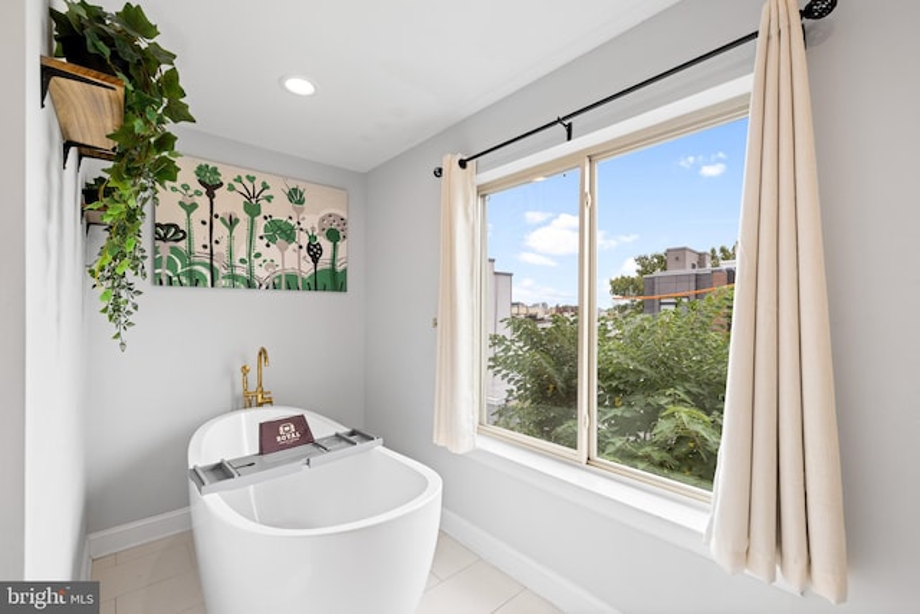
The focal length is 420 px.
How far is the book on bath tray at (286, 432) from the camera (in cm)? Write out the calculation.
Endpoints: (258, 442), (310, 429)
Real span ≈ 27.0 cm
Apparent span = sqrt((310 - 258)^2 + (442 - 429)^2) = 54 px
Depth = focal length * real span / apparent span = 420 * 27.0 / 54 = 210.0 cm
